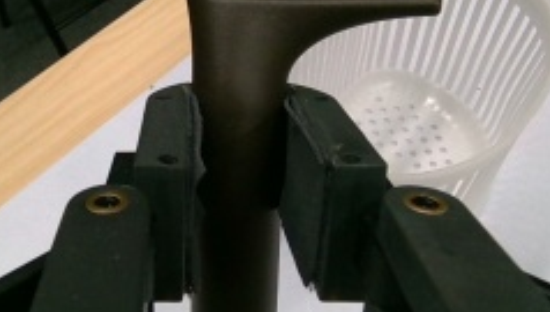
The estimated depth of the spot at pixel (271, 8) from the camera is 0.091 meters.
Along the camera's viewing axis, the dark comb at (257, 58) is 0.094 meters out.
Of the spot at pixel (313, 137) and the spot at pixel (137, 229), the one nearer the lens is the spot at pixel (137, 229).
